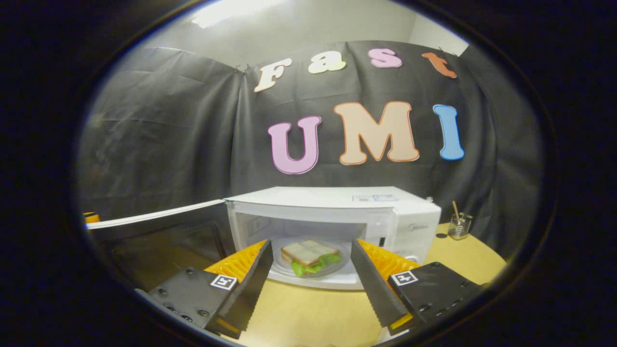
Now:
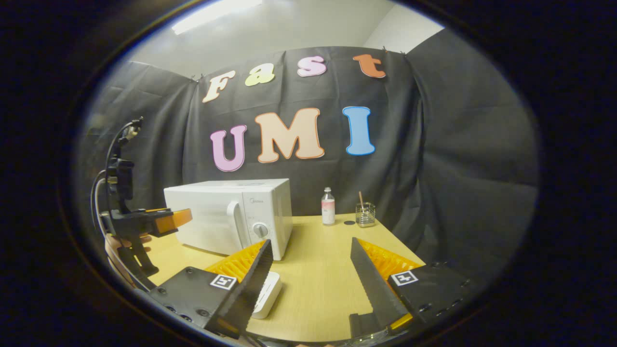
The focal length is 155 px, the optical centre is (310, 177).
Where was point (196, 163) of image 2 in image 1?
[249, 162]
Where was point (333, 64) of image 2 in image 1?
[407, 58]
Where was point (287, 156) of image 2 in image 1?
[377, 157]
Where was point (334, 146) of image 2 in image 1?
[428, 148]
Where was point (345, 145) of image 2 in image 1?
[438, 147]
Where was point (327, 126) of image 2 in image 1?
[417, 124]
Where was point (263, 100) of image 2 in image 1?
[338, 89]
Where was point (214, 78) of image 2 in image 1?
[265, 66]
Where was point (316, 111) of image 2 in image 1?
[407, 105]
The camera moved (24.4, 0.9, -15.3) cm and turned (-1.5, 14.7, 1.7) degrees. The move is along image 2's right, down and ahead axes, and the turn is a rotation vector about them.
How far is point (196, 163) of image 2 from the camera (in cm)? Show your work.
Match in image 1: (249, 162)
Lens distortion: too large to triangulate
Estimated depth ≈ 86.4 cm
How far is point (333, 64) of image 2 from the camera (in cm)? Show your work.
Match in image 1: (407, 58)
Lens distortion: too large to triangulate
Estimated depth ≈ 73.2 cm
